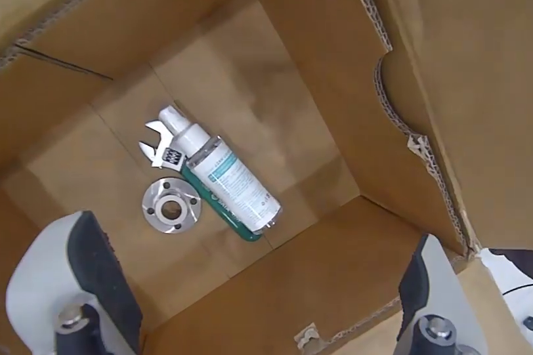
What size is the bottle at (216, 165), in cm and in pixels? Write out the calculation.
Actual span ≈ 13.8 cm
Edges: (162, 109), (272, 224)
Span in the image = √((272 − 162)² + (224 − 109)²) = 159 px
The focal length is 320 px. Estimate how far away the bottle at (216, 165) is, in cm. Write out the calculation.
Depth = focal length × actual span ÷ span in the image = 320 × 13.8 ÷ 159 = 27.8 cm
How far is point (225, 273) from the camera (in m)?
0.335
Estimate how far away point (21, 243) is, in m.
0.266
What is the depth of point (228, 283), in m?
0.333
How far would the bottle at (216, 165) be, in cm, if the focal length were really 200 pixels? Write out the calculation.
Depth = focal length × actual span ÷ span in the image = 200 × 13.8 ÷ 159 = 17.4 cm
